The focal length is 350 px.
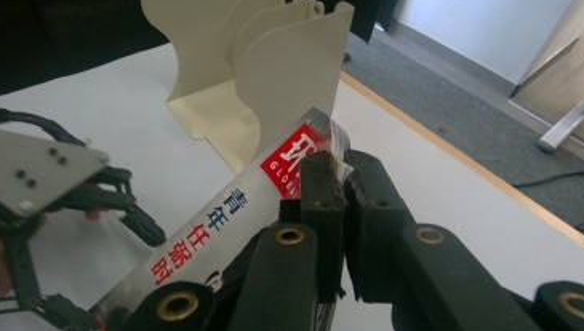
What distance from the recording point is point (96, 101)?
1.541ft

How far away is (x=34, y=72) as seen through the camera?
1064mm

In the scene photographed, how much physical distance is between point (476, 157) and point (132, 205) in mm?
1396

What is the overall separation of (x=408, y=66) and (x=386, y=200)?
73.30 inches

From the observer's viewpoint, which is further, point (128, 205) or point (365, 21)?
point (365, 21)

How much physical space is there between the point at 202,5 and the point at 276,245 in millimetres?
409

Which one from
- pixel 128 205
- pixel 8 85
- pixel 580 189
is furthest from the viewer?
pixel 580 189

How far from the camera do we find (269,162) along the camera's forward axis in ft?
0.456

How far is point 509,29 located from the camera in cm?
149.6

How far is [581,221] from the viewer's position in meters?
1.219

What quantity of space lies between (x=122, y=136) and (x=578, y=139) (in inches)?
72.43

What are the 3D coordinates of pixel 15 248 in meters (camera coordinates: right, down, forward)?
(-0.178, 0.054, 0.231)

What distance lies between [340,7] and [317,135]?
257 mm

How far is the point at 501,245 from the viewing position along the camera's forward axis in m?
0.366

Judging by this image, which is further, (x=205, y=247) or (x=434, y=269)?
(x=205, y=247)

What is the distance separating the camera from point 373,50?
6.047 ft

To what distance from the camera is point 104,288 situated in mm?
314

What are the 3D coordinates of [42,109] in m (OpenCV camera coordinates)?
(-0.318, -0.072, 0.454)

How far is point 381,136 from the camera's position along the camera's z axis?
0.462 m

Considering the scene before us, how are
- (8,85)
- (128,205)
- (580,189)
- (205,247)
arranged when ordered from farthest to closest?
(580,189), (8,85), (128,205), (205,247)

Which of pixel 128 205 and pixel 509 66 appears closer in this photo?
pixel 128 205

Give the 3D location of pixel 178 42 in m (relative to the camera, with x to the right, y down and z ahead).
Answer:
(-0.137, -0.150, 0.425)

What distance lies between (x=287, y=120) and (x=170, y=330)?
1.123 feet
